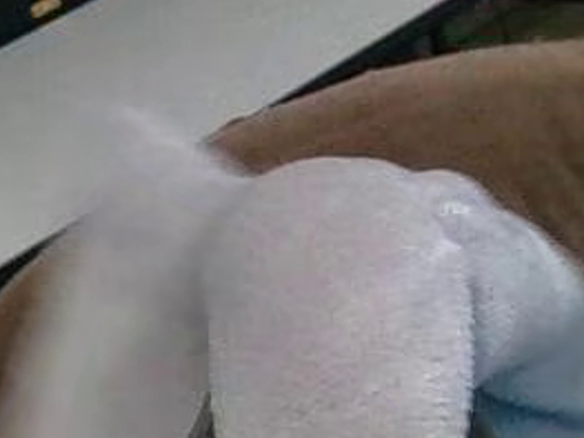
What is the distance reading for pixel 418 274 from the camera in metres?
0.078

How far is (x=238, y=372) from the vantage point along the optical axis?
7.3cm

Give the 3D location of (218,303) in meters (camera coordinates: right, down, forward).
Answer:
(-0.007, 0.008, 0.082)

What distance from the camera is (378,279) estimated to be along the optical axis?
0.253 feet

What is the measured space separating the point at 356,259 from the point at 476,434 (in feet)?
0.061

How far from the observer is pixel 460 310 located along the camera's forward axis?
0.251 feet

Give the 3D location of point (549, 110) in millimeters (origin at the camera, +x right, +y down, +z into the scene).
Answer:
(191, -80, 700)

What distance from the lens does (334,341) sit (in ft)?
0.235

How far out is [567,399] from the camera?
10.0cm

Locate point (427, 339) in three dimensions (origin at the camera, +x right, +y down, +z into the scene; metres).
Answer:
(0.010, 0.009, 0.072)

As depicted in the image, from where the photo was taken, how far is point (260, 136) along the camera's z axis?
686 millimetres

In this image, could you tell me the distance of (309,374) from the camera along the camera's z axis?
0.229 feet

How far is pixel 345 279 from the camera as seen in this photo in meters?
0.078
